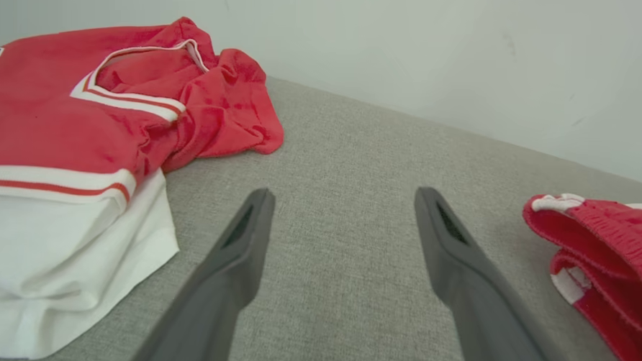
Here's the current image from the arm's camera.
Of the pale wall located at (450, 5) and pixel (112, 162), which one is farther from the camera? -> The pale wall located at (450, 5)
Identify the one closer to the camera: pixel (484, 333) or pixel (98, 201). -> Pixel (484, 333)
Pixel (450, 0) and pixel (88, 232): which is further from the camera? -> Pixel (450, 0)
